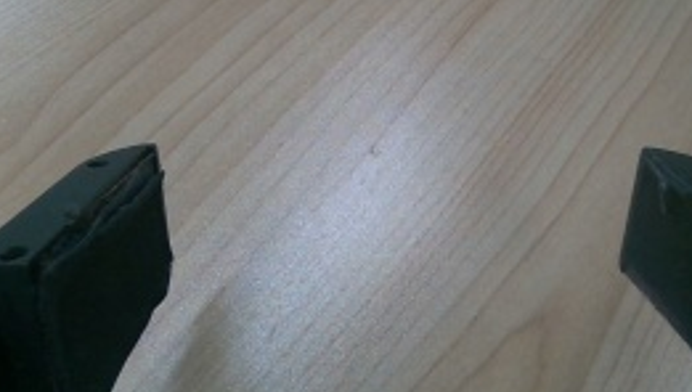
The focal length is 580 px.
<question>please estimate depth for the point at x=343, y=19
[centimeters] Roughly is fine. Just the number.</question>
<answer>16</answer>
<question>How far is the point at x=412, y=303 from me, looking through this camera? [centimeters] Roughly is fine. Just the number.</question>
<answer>13</answer>
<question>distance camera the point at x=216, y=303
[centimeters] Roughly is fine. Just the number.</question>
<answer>12</answer>
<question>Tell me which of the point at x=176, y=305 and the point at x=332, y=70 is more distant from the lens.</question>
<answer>point at x=332, y=70</answer>
